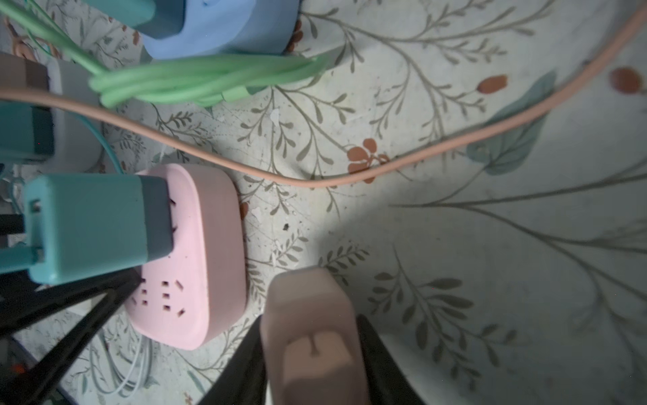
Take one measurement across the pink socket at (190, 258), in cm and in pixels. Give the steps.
Physical size ≈ 9.5 cm
Opposite edges: (180, 348), (202, 166)
Size in the image = √((202 - 180)² + (348 - 166)²) = 183 px
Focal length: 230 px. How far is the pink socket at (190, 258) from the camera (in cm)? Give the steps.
Depth = focal length · physical size / size in the image = 230 · 9.5 / 183 = 11.9 cm
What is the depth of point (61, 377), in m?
0.119
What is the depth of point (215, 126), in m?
0.150
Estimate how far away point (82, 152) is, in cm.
21.9
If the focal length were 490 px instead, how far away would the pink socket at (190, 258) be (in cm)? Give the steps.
Depth = focal length · physical size / size in the image = 490 · 9.5 / 183 = 25.4 cm
